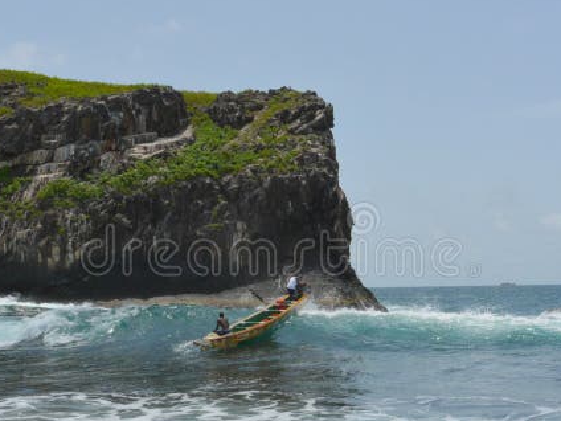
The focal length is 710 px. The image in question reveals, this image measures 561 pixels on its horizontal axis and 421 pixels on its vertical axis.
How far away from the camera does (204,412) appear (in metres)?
12.8

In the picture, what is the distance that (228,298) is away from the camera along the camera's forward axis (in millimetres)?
40176

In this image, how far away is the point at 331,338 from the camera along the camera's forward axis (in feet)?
82.9

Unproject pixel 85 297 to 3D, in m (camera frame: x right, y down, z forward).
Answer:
(-11.48, 5.11, 41.58)

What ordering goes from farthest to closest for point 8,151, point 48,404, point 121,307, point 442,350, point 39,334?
point 8,151, point 121,307, point 39,334, point 442,350, point 48,404

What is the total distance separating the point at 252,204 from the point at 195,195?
136 inches

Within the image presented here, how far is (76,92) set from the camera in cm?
4892

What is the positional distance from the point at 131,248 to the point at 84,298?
4.04 metres

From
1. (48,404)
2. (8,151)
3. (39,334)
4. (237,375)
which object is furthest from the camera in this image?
(8,151)

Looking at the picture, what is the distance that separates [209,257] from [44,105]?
15.5 m

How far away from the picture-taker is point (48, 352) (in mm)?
23409

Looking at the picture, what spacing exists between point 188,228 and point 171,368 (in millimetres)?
23540

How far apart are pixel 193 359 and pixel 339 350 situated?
469 cm

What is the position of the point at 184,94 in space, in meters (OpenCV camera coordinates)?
(-7.01, -8.43, 52.25)

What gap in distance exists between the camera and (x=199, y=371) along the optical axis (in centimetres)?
1821

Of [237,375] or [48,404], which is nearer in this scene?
[48,404]

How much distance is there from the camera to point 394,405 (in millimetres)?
13108

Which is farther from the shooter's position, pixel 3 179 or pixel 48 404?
pixel 3 179

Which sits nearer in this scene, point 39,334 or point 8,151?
point 39,334

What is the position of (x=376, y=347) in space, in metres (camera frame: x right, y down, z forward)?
(3.09, 4.43, 22.75)

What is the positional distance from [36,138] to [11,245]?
24.8ft

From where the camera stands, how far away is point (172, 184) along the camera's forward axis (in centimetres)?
4231

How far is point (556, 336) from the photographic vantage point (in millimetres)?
25589
